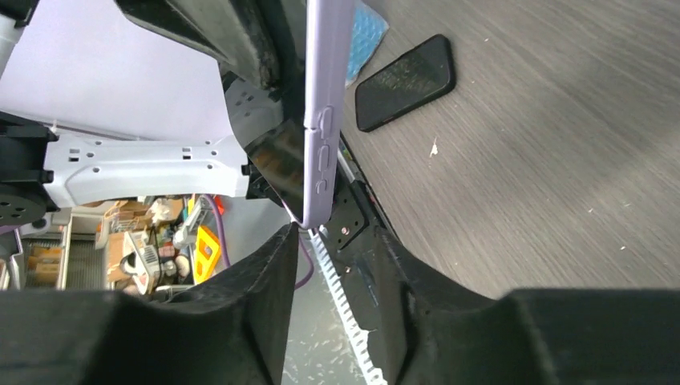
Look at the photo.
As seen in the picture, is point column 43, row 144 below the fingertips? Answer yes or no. No.
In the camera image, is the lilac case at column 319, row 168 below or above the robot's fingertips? Above.
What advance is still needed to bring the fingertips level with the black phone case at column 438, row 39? 0.314 m.
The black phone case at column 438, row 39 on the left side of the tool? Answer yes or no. No.
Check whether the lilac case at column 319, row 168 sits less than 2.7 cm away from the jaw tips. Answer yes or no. No.
